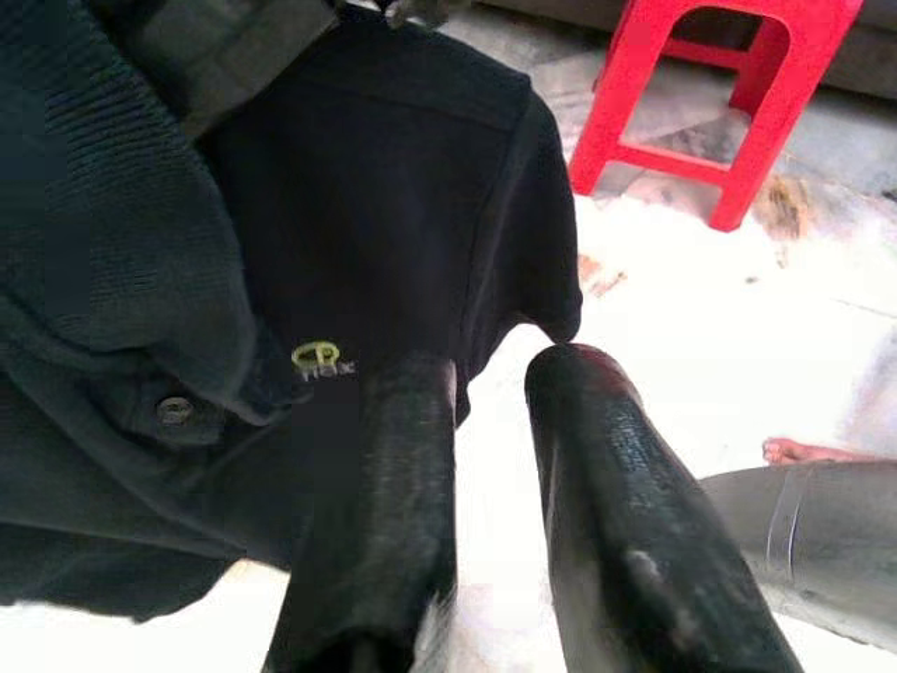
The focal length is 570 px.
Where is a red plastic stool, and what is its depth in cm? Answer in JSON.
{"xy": [782, 66], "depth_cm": 76.2}
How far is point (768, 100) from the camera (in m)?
0.80
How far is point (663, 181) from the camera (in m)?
1.06
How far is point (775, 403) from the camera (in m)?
0.87
